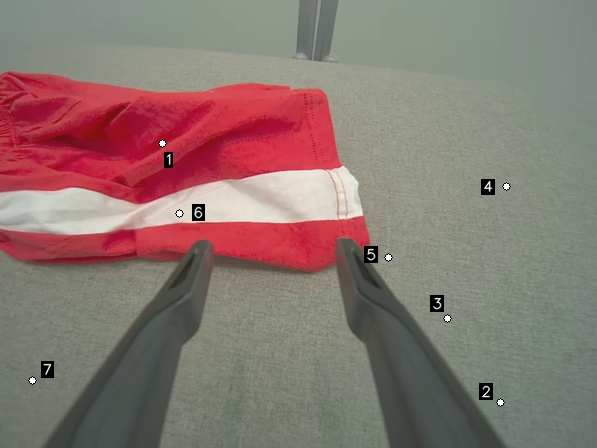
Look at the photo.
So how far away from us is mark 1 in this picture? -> about 22.0 cm
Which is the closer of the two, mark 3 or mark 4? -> mark 3
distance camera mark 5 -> about 23.6 cm
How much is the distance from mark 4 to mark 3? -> about 14.8 cm
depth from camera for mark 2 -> about 19.7 cm
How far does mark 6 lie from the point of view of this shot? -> about 21.6 cm
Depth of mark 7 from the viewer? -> about 17.3 cm
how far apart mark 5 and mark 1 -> about 18.9 cm
